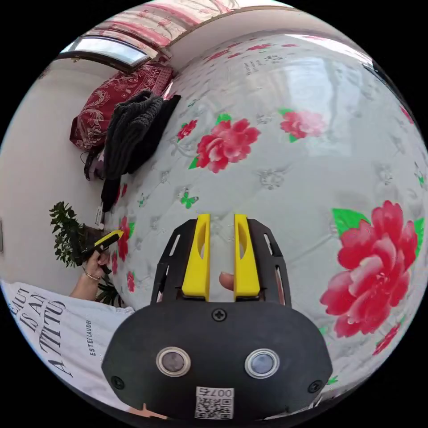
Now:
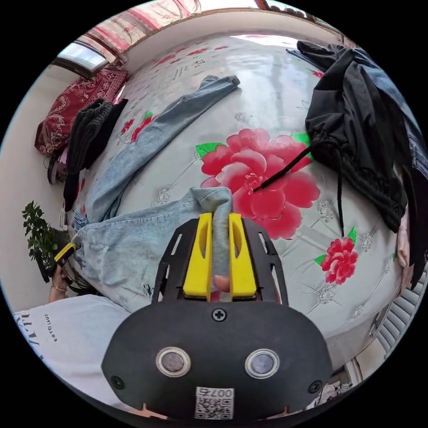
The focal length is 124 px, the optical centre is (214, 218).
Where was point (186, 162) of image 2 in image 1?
[316, 234]
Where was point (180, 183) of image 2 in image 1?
[302, 268]
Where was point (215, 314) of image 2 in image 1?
on the gripper
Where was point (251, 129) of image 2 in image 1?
[391, 203]
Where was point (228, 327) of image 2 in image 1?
on the gripper
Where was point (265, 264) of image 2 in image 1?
on the gripper
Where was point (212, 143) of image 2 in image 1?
[355, 214]
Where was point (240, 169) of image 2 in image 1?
[376, 267]
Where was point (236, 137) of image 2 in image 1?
[380, 214]
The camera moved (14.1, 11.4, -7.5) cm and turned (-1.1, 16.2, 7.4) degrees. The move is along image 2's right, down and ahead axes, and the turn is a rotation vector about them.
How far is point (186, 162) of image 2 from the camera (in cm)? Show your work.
In image 1: (316, 234)
Lens distortion: too large to triangulate
Depth: about 22.6 cm
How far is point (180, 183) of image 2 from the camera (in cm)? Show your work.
In image 1: (302, 268)
Lens distortion: too large to triangulate
Depth: about 22.6 cm
